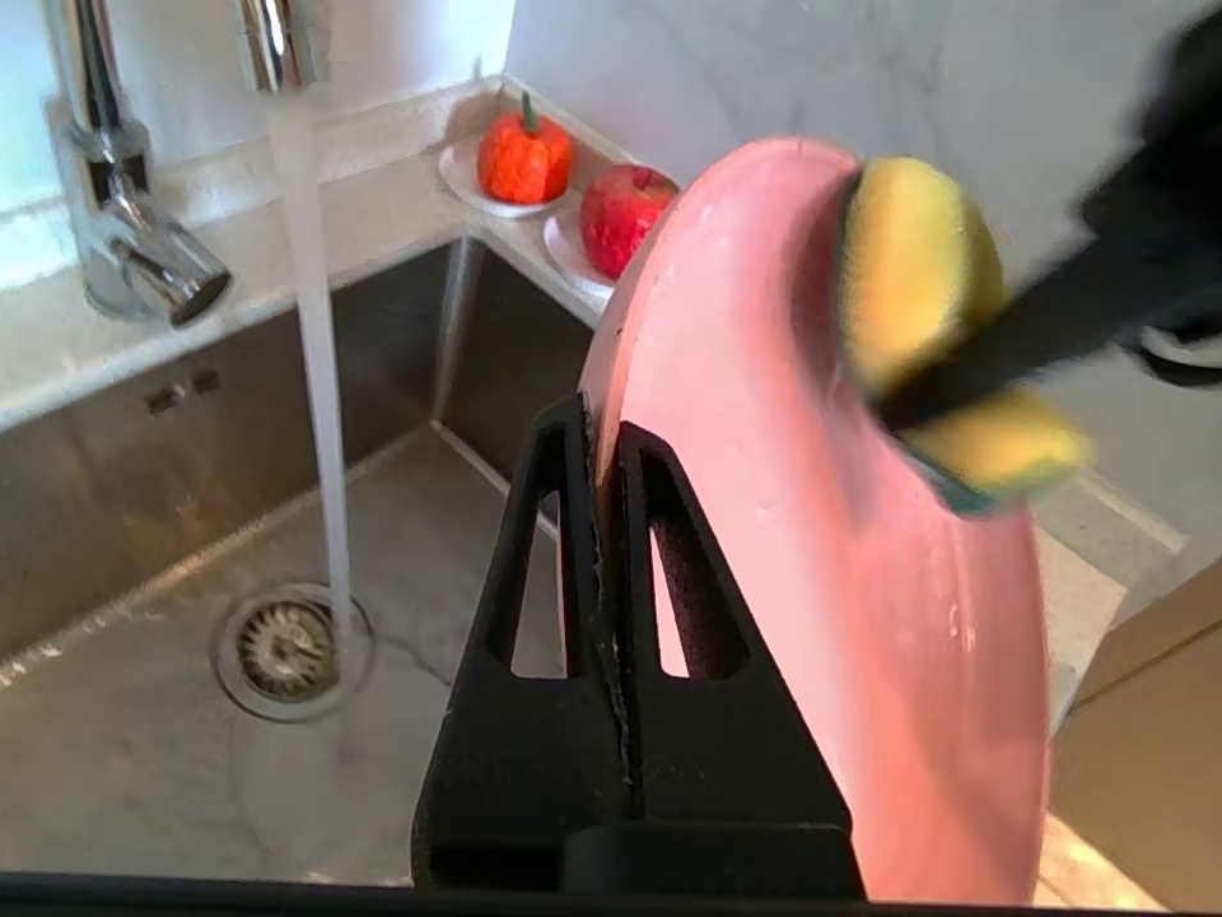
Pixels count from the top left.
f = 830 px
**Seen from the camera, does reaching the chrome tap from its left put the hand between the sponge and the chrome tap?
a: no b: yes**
a

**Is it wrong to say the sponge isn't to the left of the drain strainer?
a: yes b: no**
b

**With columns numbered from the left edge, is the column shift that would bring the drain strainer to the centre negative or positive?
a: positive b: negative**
a

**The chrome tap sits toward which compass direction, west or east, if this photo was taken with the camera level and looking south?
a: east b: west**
a

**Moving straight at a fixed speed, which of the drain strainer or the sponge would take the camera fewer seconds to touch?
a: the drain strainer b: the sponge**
b

